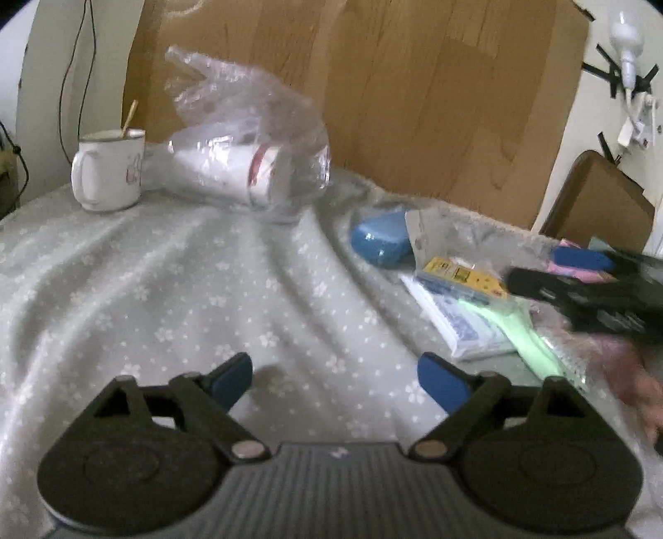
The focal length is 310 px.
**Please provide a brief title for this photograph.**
Assorted items on a floral cloth

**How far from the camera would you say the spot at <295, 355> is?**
17.1 cm

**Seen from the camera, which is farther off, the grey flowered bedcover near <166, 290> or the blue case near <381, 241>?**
the blue case

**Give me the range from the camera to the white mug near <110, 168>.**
24.1 cm

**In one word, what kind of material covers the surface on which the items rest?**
Fabric

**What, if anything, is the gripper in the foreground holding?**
The gripper in the foreground is not holding anything.

